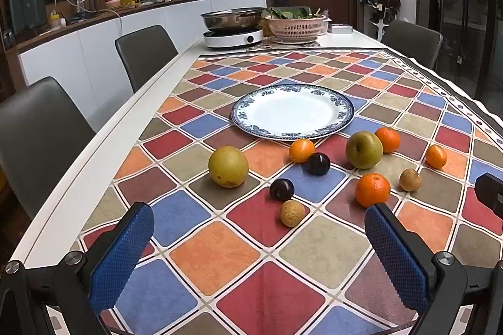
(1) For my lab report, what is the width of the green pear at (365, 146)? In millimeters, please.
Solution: ~47 millimeters
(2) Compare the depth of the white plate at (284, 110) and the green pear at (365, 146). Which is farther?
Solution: the white plate
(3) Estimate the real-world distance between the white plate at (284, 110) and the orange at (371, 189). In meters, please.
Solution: ~0.257 meters
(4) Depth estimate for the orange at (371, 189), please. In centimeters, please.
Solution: ~24.8 centimeters
